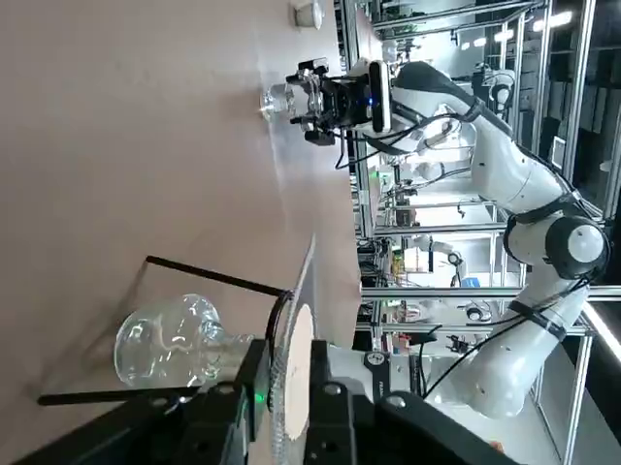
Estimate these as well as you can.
Q1. Estimate depth: the spot at 74,57. Answer in inches. Reply in plain English.
A1. That's 9.2 in.

Q2. Camera distance of the spot at 260,306? Answer in inches. Reply in plain English.
A2. Its depth is about 20.2 in.

Q3. Find the distance between the spot at 598,226 and the camera. Answer in inches. Reply in plain English.
A3. Close to 27.3 in.

Q4. Pick the nearer of the spot at 27,262 and the spot at 543,175. Reply in plain English.
A4. The spot at 27,262, I think.

Q5. Would you say the spot at 505,163 or the spot at 215,32 is farther from the camera? Reply in plain English.
A5. The spot at 505,163 sits farther back.

